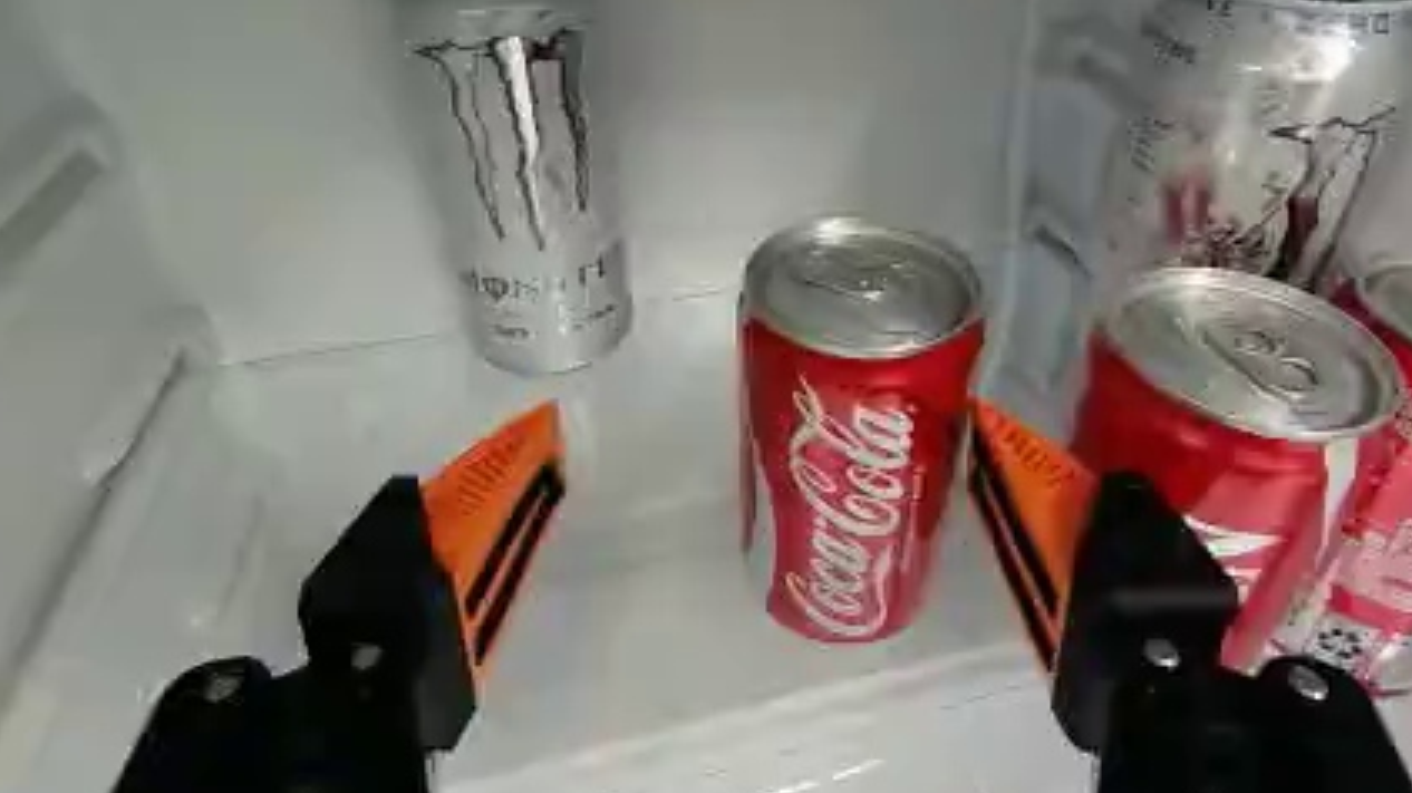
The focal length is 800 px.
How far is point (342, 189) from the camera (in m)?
0.32
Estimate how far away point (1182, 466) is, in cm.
15.5
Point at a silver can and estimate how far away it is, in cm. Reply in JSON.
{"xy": [493, 1], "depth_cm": 23.5}
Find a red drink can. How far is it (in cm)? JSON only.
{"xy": [1236, 393], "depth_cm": 15.3}
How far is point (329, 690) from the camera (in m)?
0.11
